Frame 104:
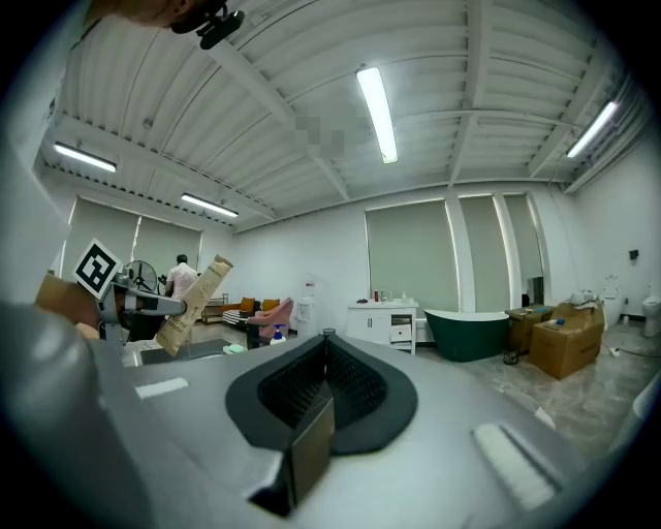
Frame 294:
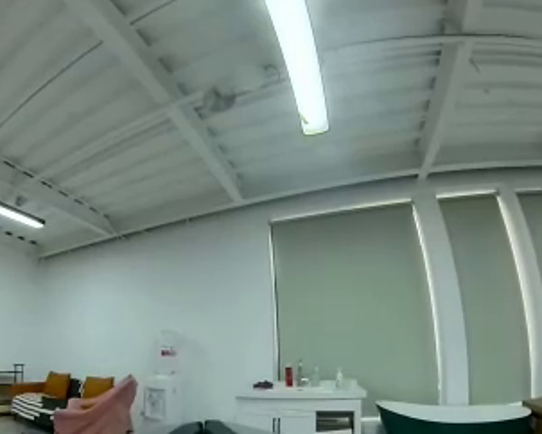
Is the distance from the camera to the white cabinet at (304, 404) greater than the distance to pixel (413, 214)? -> No
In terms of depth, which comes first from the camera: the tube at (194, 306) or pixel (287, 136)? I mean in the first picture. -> The tube at (194, 306)
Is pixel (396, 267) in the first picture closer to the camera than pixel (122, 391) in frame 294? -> No
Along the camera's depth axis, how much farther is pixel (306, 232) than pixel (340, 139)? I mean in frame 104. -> 7.8 feet
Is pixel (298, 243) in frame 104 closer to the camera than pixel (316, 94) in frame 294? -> No
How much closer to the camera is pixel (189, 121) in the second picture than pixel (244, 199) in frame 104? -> 3.3 feet
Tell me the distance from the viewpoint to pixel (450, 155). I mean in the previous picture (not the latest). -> 7.1 feet
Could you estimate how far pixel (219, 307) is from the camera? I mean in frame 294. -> 10.9 feet
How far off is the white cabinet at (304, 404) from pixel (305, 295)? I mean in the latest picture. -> 4.6 feet
